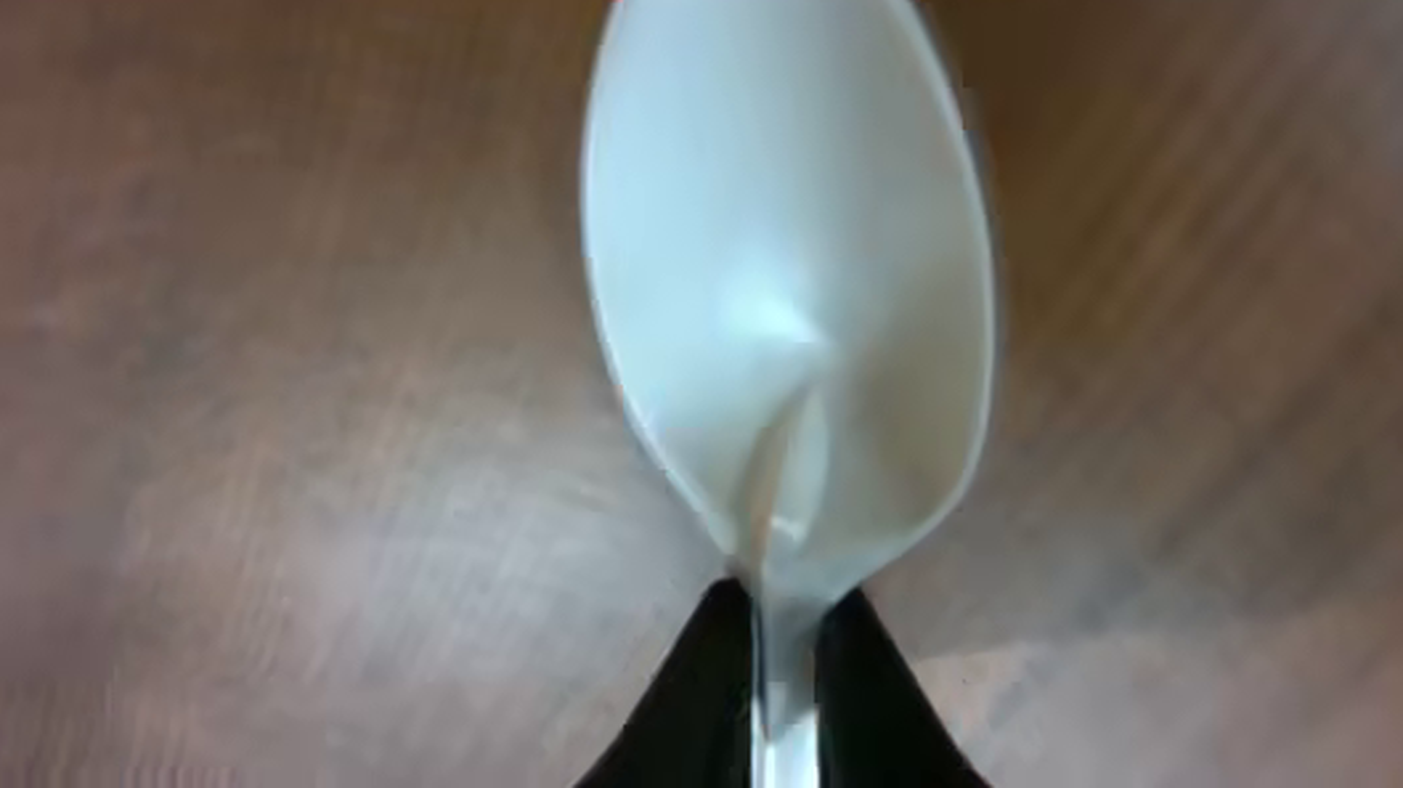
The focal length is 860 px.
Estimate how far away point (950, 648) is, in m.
0.10
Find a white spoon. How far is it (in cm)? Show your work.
Pixel: (789, 261)
Opposite edges: (611, 364), (991, 277)
Size in the image = √((991 − 611)² + (364 − 277)²) = 390 px
Physical size ≈ 4.0 cm
Depth = focal length × physical size / size in the image = 860 × 4.0 / 390 = 8.8 cm
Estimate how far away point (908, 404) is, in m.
0.09
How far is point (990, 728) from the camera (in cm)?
10.3
